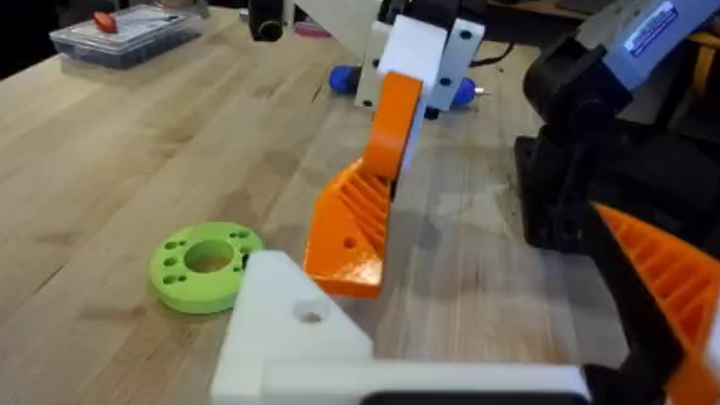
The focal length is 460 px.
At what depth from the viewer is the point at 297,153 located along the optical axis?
0.534 meters

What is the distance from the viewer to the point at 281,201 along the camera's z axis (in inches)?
18.15

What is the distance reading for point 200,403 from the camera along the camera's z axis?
0.959 feet

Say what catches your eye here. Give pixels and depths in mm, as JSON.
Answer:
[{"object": "screwdriver", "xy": [344, 80], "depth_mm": 645}]

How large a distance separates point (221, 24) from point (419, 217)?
2.117 feet

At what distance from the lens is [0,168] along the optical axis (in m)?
0.478

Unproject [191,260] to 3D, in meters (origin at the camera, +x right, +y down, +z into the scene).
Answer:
(-0.137, 0.047, 0.375)

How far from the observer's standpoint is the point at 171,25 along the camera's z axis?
0.758m

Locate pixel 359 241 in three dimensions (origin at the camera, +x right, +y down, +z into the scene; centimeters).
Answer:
(0.0, 1.9, 22.8)

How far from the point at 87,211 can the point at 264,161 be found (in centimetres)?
17.7

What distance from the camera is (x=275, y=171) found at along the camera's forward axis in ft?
1.643

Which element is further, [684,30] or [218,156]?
[218,156]

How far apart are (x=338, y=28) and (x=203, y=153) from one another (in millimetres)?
256

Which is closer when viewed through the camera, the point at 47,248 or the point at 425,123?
the point at 47,248

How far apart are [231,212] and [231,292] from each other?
121 mm

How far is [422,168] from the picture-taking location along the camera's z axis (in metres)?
0.522

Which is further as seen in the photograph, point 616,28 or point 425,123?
point 425,123

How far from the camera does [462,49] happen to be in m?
0.281
